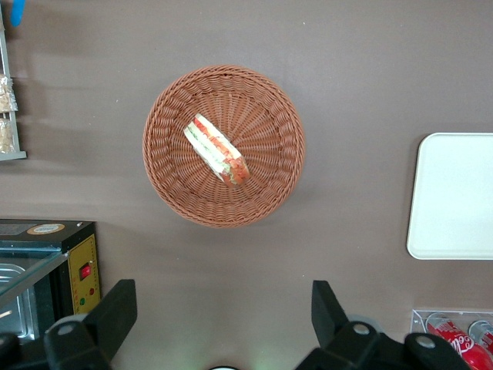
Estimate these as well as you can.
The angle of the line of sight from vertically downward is 12°.
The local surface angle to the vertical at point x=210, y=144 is 43°.
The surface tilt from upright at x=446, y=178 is 90°.
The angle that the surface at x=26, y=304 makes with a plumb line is 69°.
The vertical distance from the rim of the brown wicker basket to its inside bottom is 5 cm.
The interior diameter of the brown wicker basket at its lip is 27 cm.
